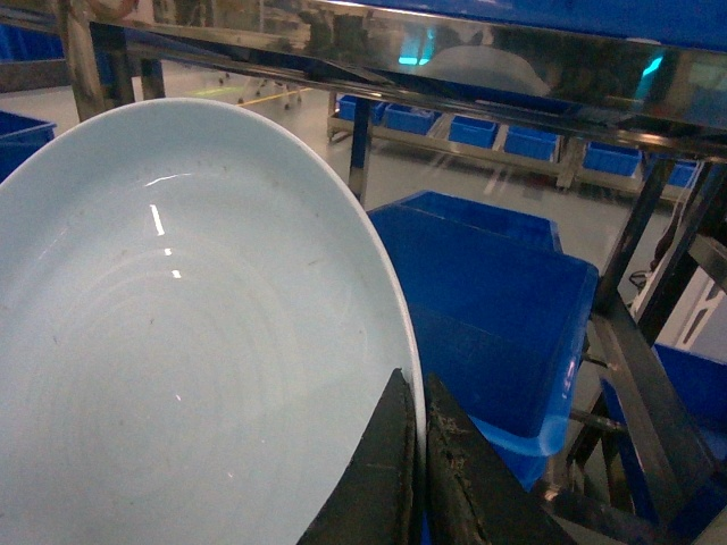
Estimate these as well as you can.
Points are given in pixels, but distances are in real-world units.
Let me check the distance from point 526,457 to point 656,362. ~56.6 centimetres.
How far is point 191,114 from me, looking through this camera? ~12.4 centimetres.
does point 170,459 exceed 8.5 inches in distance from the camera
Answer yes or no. No.
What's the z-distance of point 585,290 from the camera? ~58.1 centimetres.
